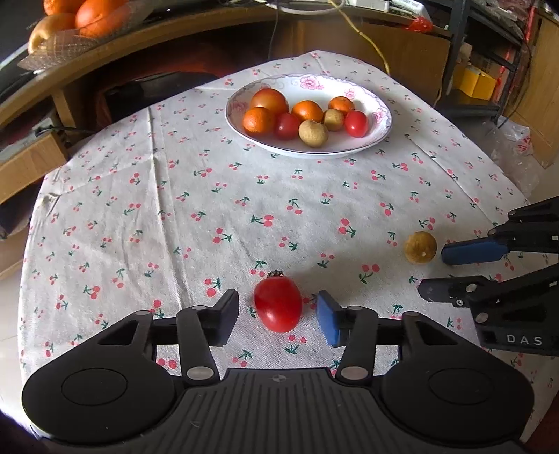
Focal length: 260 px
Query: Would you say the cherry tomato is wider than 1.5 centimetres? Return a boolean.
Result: true
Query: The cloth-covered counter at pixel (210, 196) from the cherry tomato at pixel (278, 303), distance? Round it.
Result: 13 centimetres
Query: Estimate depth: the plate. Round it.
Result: 25 centimetres
